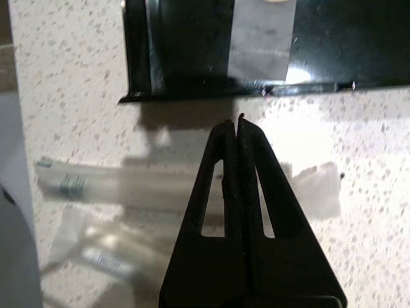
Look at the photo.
Measure how far the spot at column 132, row 35 and the long slim packet at column 117, row 187 are from each other. Give it in cm. Answer: 10.5
Estimate the real-world distance between the spot at column 106, row 230 and the spot at column 329, row 27. Give it in cm. Answer: 21.5
Kindly provide the distance between the spot at column 49, row 54 and the spot at column 67, row 84. Give it in cm. Answer: 2.7
How far is it from the spot at column 246, row 17 over to the spot at column 221, row 56, in cm? Answer: 3.0
Range to the long slim packet at column 117, row 187, in cm? Answer: 24.5
I'm trying to tell which is farther from the camera, the spot at column 246, row 17 or the spot at column 67, row 84. Answer: spot at column 67, row 84
Depth difference? the spot at column 49, row 54 vs. the spot at column 132, row 35. Give it in cm. Answer: 5.2
What depth would a depth sensor at the camera report for the spot at column 221, row 56, in cm? Answer: 23.0
